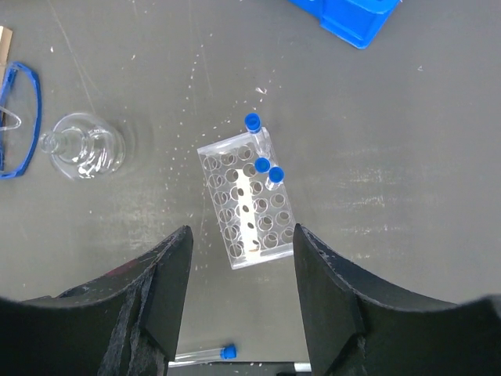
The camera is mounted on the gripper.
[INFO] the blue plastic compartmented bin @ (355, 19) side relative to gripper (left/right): right
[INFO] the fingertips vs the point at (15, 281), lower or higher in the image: higher
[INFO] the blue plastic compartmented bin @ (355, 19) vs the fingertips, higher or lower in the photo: higher
